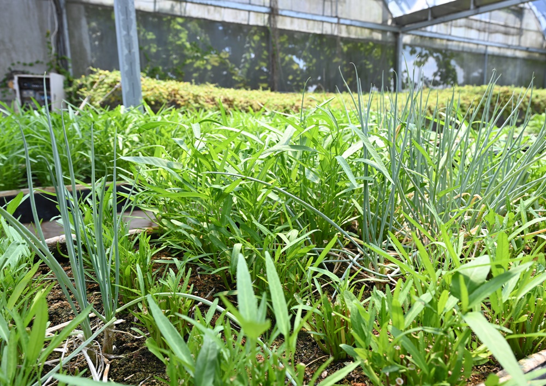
(1) distance camera the white control box
Use feet.
Solution: Approximately 15.1 ft
